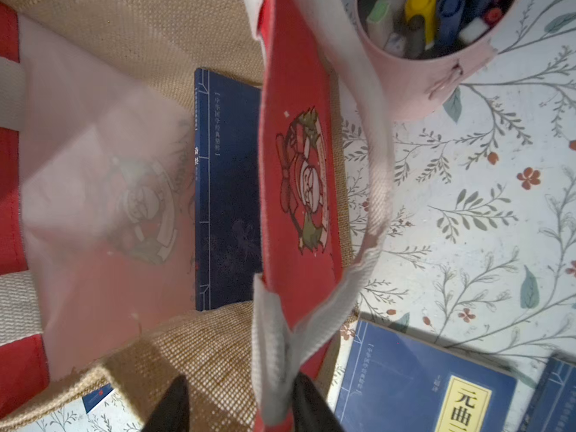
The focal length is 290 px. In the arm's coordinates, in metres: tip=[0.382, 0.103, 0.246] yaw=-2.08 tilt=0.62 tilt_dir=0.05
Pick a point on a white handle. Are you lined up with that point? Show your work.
White handle: pixel (275, 369)
Going straight down, the gripper lands at: (324, 290)
Offset right in the picture ≈ 0.011 m, ignoring height (the point only appears left of the landing spot because of the viewpoint)
Offset up in the picture ≈ 0.012 m, ignoring height (the point only appears below the landing spot because of the viewpoint)
Picture right, in the arm's axes = (cos(yaw), sin(yaw)) = (cos(-2.08), sin(-2.08)) = (-0.487, -0.873)
Picture up, in the arm's axes = (-sin(yaw), cos(yaw)) = (0.873, -0.487)
Move = offset right · picture right + offset up · picture up = 0.011 · (-0.487, -0.873) + 0.012 · (0.873, -0.487) = (0.005, -0.015) m
New position = tip + move = (0.382, 0.103) + (0.005, -0.015) = (0.387, 0.088) m
Length of the move = √(0.005² + (-0.015)²) = 0.016 m
Lined up (within 0.02 m)? 0.016 < 0.02, so yes
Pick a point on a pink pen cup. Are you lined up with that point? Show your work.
Pink pen cup: pixel (426, 65)
Going straight down, the gripper lands at: (324, 290)
Offset right in the picture ≈ 0.076 m
Offset up in the picture ≈ 0.151 m
Picture right, in the arm's axes = (cos(yaw), sin(yaw)) = (cos(-2.08), sin(-2.08)) = (-0.487, -0.873)
Picture up, in the arm's axes = (-sin(yaw), cos(yaw)) = (0.873, -0.487)
Move = offset right · picture right + offset up · picture up = 0.076 · (-0.487, -0.873) + 0.151 · (0.873, -0.487) = (0.095, -0.140) m
New position = tip + move = (0.382, 0.103) + (0.095, -0.140) = (0.477, -0.037) m
Length of the move = √(0.095² + (-0.140)²) = 0.169 m
Lined up (within 0.02 m)? 0.169 ≥ 0.02, so no
